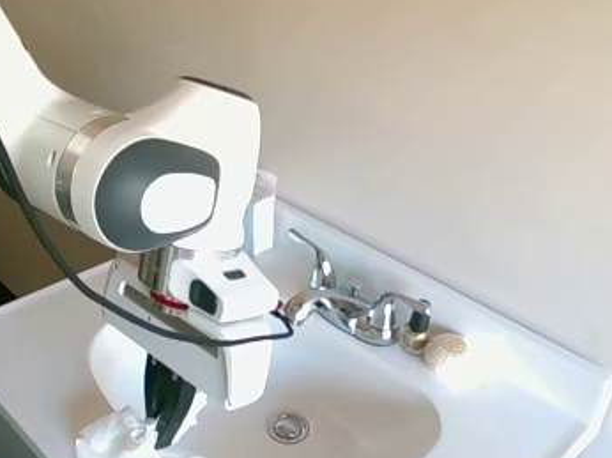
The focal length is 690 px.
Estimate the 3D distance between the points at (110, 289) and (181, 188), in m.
0.221
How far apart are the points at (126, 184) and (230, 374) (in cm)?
18.3
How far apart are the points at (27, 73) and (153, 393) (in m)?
0.311
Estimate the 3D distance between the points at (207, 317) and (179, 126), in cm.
15.6
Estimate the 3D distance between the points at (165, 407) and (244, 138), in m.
0.267
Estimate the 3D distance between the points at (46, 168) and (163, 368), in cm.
23.2
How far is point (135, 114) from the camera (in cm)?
50.2
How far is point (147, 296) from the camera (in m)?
0.640
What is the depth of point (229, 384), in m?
0.566
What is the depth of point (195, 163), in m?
0.495
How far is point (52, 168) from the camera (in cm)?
49.3
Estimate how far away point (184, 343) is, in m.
0.605
